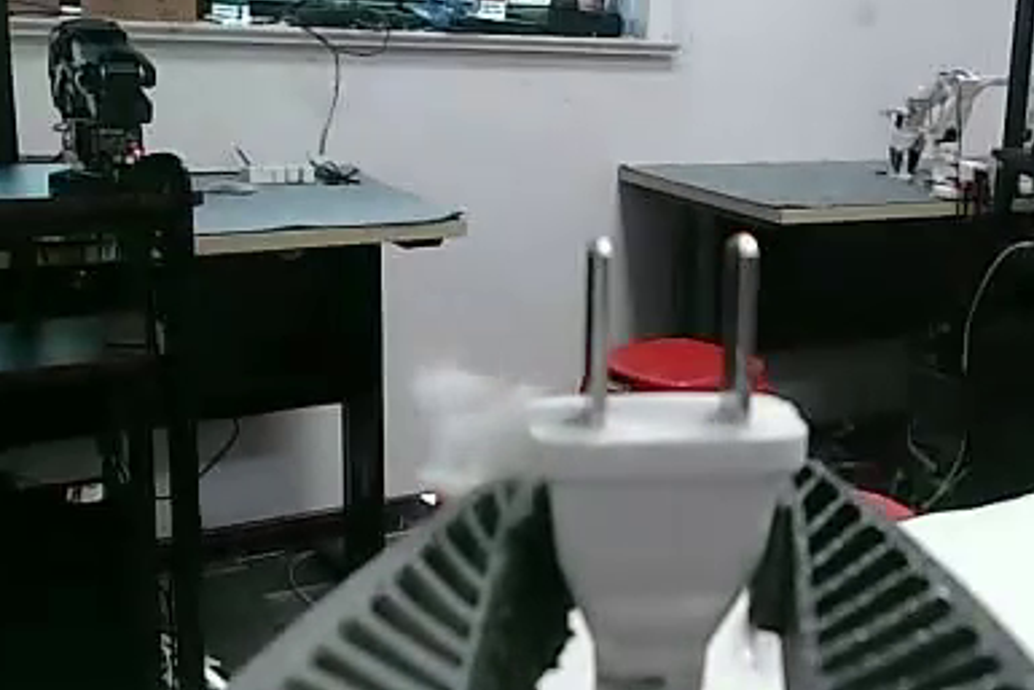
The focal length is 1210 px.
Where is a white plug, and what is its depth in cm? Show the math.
Pixel: (667, 487)
Endpoints: (557, 545), (784, 491)
Size in pixels = √((784 - 557)² + (545 - 491)²) = 233 px
Real size ≈ 2.1 cm
Distance from the camera = focal length × real size / size in pixels = 1210 × 2.1 / 233 = 10.9 cm
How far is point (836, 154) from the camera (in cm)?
220.3
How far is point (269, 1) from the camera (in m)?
1.75
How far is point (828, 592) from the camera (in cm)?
10.0
